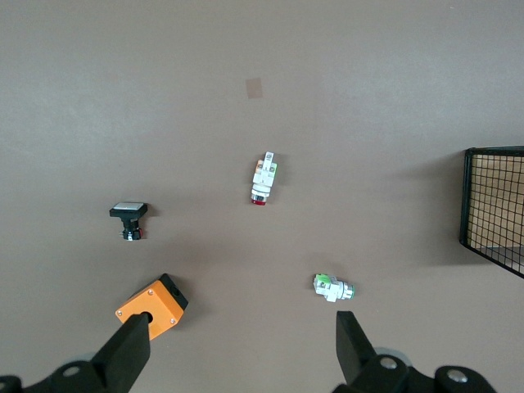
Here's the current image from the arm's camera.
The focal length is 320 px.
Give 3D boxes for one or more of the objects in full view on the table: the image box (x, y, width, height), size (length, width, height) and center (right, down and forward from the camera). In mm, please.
- black electrical switch: [110, 202, 37, 39], [62, 48, 36], [-212, 42, 517] mm
- white green connector: [314, 273, 41, 29], [67, 31, 37], [117, 150, 520] mm

